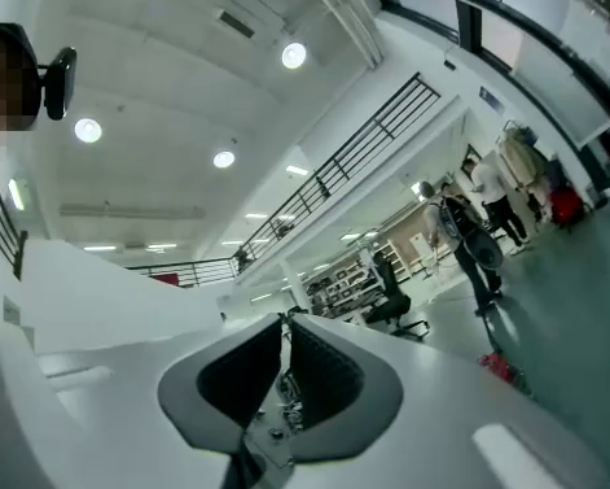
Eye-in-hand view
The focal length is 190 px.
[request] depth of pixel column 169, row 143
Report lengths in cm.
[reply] 380.7 cm
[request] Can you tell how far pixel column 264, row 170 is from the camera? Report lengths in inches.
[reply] 205.7 in
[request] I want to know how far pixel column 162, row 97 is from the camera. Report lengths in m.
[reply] 2.803 m
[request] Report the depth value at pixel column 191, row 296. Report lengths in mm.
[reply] 3739 mm
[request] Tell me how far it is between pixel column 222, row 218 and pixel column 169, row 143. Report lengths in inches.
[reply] 131.7 in
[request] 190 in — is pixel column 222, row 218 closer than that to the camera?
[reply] No
